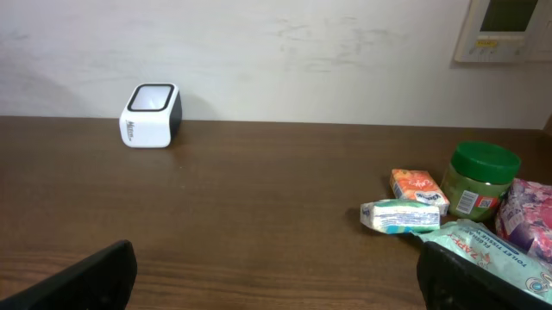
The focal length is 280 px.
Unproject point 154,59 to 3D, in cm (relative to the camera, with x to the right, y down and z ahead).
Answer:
(-24.6, -19.5, 57.7)

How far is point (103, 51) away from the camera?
57.3cm

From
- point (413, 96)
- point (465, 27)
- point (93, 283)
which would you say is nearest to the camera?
point (93, 283)

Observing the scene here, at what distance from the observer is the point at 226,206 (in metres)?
0.376

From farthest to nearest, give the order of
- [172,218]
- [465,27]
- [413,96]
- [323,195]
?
[413,96] > [465,27] > [323,195] > [172,218]

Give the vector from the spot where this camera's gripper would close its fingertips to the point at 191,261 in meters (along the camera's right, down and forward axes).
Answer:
(-0.087, 0.080, 0.203)

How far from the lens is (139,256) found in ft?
0.995

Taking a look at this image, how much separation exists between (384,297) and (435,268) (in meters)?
0.213

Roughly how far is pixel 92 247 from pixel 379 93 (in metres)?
0.559

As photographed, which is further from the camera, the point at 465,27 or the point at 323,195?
the point at 465,27

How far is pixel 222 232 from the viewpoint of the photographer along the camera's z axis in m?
0.335

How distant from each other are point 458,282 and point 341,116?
0.564 meters

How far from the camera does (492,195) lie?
1.074 ft

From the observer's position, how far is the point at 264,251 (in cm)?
31.0

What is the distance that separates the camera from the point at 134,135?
0.503m

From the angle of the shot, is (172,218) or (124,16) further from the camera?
(124,16)

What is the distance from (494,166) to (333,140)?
0.278m

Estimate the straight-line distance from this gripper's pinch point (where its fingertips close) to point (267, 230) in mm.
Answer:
250

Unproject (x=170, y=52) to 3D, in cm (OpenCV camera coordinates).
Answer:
(-21.1, -20.7, 56.9)

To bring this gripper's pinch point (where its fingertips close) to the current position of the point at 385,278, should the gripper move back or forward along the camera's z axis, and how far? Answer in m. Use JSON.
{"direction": "forward", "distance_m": 0.186}

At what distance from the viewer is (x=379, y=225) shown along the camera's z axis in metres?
0.305

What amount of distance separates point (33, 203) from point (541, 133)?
929 millimetres

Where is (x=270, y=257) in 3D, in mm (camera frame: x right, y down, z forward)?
(-3, 112, 303)

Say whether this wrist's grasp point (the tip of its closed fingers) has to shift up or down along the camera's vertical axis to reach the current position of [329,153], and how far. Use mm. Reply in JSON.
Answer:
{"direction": "up", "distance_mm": 35}

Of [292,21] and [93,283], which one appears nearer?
[93,283]

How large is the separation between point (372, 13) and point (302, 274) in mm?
474

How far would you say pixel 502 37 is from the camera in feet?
1.693
